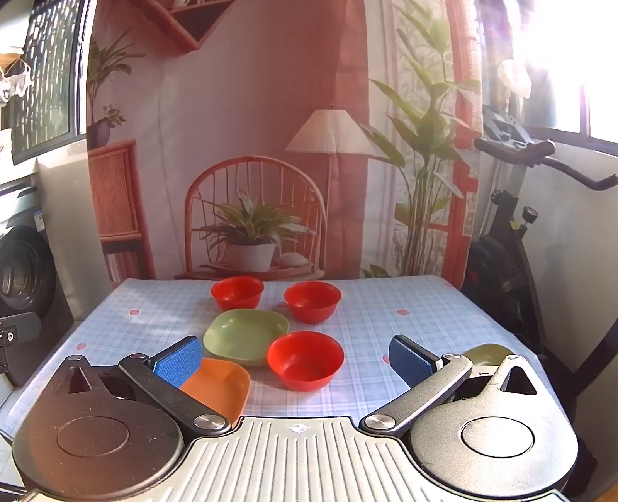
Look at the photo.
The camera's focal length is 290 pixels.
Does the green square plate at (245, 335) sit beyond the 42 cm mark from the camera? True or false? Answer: true
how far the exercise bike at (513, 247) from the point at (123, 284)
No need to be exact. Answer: Looks like 123 cm.
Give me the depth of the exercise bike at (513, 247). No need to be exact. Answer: 75 cm from the camera.
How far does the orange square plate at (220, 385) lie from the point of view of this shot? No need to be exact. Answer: The camera is 43 cm from the orange square plate at (220, 385).
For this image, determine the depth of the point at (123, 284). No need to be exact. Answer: Roughly 75 cm.
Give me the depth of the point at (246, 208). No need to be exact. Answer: About 79 cm.
